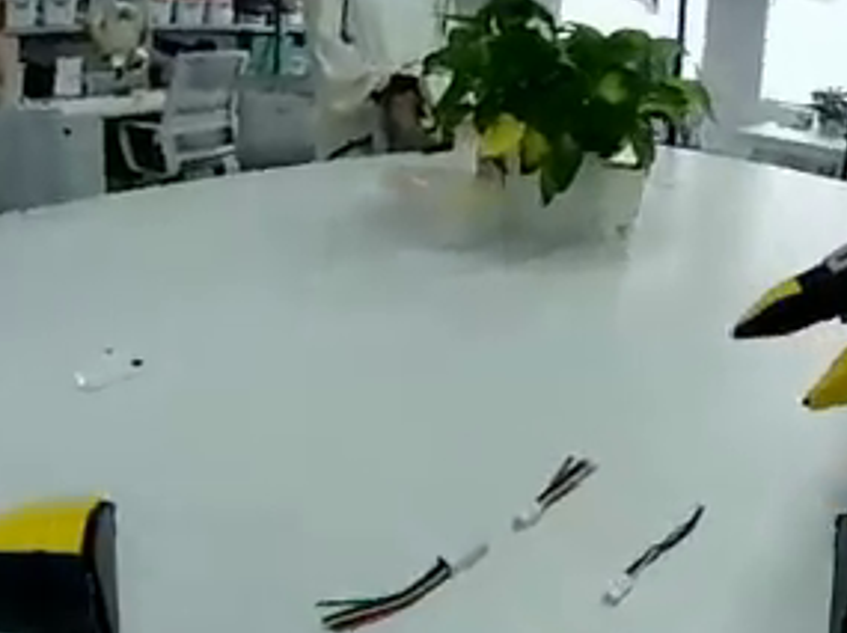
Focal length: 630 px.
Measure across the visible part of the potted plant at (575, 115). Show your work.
Actual span ≈ 31.2 cm
Edges: (433, 72), (654, 140)
Apparent span = √((654 − 433)² + (140 − 72)²) = 231 px
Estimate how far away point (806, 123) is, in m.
4.007
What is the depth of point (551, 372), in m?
0.486
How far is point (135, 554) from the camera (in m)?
0.248
